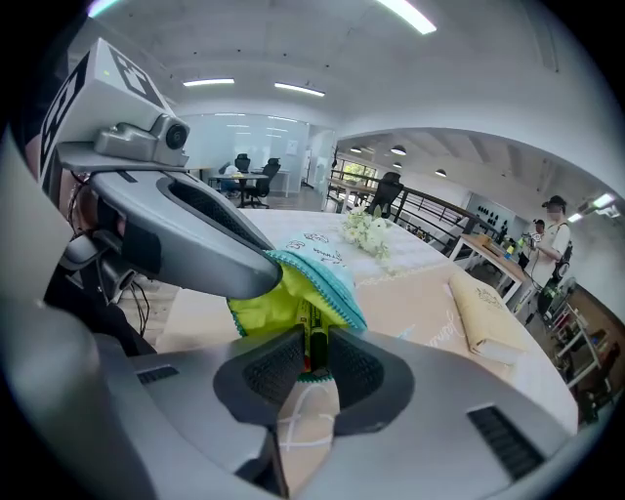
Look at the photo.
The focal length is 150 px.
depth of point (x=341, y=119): 12.8 feet
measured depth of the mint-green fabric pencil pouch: 0.3 feet
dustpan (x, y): no dustpan in this image
